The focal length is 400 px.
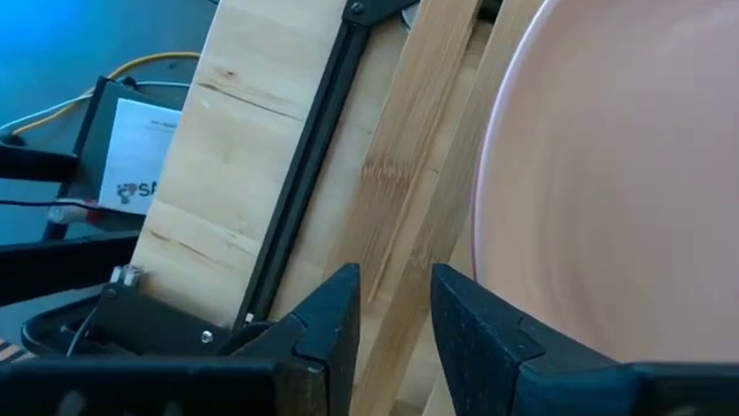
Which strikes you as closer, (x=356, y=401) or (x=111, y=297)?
(x=356, y=401)

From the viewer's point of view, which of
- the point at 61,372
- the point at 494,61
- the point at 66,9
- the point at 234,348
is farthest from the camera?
the point at 66,9

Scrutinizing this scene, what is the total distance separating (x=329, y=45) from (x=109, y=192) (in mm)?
1109

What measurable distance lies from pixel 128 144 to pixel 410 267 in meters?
1.240

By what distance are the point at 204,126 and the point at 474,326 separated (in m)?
0.328

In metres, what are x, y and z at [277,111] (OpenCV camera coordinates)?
(-0.078, -0.081, 0.334)

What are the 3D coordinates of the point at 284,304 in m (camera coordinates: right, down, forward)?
(-0.071, 0.081, 0.331)

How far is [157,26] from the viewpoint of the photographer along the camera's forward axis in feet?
4.178

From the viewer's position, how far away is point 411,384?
155 millimetres

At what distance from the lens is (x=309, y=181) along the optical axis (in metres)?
0.323

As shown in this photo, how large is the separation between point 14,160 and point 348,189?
1.190 meters

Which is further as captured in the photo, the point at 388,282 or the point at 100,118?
the point at 100,118

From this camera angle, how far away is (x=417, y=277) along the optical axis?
0.153m

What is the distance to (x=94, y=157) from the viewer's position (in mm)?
1165

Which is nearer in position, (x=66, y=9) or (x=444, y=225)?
(x=444, y=225)

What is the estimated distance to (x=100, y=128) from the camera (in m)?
1.164

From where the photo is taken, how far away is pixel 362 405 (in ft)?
0.515

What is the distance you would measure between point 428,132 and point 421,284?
0.059 m

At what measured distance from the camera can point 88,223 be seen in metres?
1.178

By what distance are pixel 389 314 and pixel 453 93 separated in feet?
0.295

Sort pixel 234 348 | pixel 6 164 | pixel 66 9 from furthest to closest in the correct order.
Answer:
pixel 66 9 → pixel 6 164 → pixel 234 348

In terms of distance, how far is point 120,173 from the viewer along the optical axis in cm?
114.5

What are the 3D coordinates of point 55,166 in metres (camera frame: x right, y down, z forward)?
(-0.923, -0.122, 1.138)
